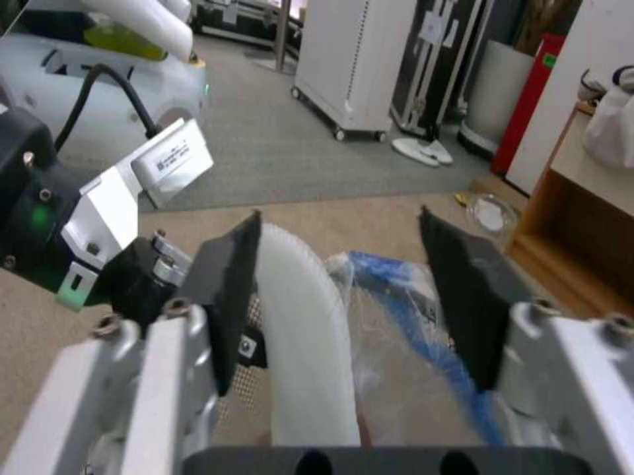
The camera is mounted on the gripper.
The image puts the point at (58, 211) at a depth of 0.157 m.
Measured from the camera, the point at (565, 252) is 1.159 m away.
The Euclidean distance from the point at (59, 185) to the point at (240, 193) measures 0.909 m.
Looking at the point at (59, 185) and the point at (240, 193), what sits nearer the lens is the point at (59, 185).
From the point at (367, 151) to the point at (565, 252) it is 0.879 m.
Seen from the camera, the point at (570, 78) lies further off than the point at (627, 269) by about 0.403 m.
The distance from the point at (627, 269) to the point at (570, 78) is 0.770 m.
